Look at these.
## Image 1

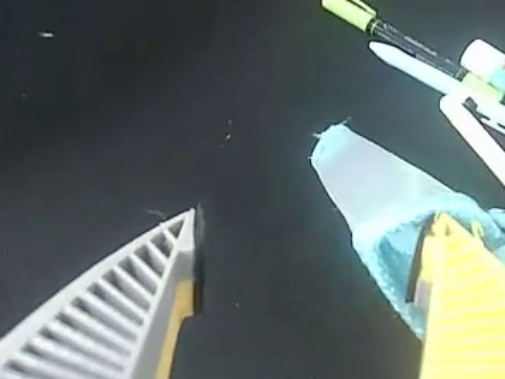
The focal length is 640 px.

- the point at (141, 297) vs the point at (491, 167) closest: the point at (141, 297)
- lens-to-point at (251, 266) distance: 38 cm
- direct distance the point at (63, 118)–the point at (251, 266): 19 cm
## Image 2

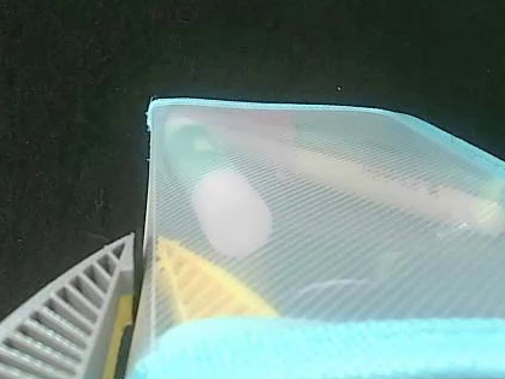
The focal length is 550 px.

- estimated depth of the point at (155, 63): 28 cm
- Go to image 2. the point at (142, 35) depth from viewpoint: 28 cm
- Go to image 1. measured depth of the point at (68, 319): 10 cm
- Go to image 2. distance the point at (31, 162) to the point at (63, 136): 2 cm
